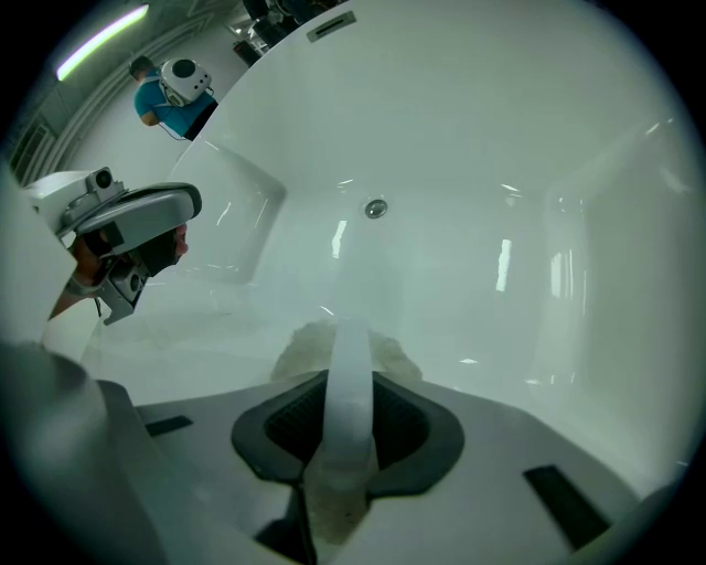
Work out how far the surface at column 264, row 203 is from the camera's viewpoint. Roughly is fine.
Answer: About 637 millimetres
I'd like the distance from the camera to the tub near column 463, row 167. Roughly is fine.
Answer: About 311 millimetres
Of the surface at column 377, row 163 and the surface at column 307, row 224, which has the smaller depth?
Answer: The surface at column 377, row 163
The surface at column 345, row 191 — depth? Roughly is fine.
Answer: About 517 millimetres
